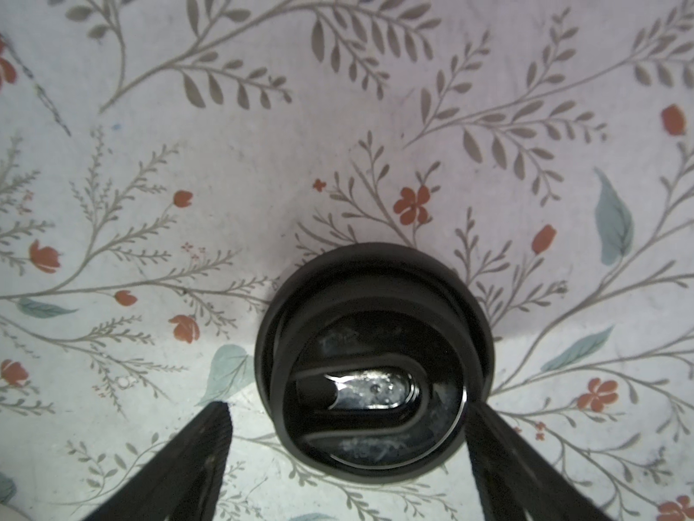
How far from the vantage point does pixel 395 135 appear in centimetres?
9.6

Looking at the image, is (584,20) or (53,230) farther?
(53,230)

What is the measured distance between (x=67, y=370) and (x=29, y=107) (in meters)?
0.09

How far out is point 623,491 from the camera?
133mm

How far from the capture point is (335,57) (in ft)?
0.30

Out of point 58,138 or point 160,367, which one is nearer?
point 58,138

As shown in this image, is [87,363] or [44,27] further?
[87,363]

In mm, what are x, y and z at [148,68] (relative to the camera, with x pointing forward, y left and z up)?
(92, 64, 57)

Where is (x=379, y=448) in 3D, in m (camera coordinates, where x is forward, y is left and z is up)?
(0.114, -0.012, -0.068)

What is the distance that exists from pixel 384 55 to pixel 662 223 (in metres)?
0.11

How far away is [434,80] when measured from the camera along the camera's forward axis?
0.09 m

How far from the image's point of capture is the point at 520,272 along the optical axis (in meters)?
0.11

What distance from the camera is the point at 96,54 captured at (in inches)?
3.60

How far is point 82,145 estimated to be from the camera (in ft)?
0.32

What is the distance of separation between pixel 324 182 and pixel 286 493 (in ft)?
0.44

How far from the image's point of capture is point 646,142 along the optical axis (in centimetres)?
9.5

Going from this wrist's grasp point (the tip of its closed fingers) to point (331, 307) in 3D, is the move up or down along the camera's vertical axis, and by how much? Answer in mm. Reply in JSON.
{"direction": "up", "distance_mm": 34}

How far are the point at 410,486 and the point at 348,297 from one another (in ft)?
0.32

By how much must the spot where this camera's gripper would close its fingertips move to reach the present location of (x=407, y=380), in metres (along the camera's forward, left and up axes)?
(0.010, -0.021, 0.008)

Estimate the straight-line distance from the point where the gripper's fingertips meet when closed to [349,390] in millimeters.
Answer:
14

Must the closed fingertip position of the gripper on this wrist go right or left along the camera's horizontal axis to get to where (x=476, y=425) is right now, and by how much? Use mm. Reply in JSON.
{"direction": "right", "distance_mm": 40}

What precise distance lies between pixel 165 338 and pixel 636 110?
0.18 m

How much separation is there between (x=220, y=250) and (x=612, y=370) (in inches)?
6.29

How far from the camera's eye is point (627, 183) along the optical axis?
0.10m

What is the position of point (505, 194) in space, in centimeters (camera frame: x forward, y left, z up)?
(10.0, -5.5, 2.1)
